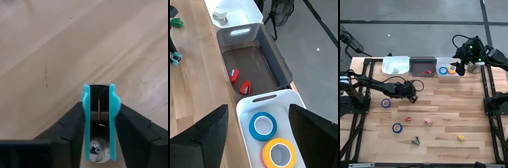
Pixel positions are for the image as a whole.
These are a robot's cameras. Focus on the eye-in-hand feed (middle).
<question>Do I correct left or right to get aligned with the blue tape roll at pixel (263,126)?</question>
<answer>Aligning the TCP with the blue tape roll at pixel (263,126) requires a shift to the right.</answer>
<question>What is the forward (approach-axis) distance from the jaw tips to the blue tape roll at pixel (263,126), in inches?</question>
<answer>Projected onto the approach axis, the distance from the fingertips to the blue tape roll at pixel (263,126) comes to 7.5 inches.</answer>
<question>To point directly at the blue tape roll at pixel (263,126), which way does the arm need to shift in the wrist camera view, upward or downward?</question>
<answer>The gripper, to aim squarely at the blue tape roll at pixel (263,126), must move in the image down.</answer>
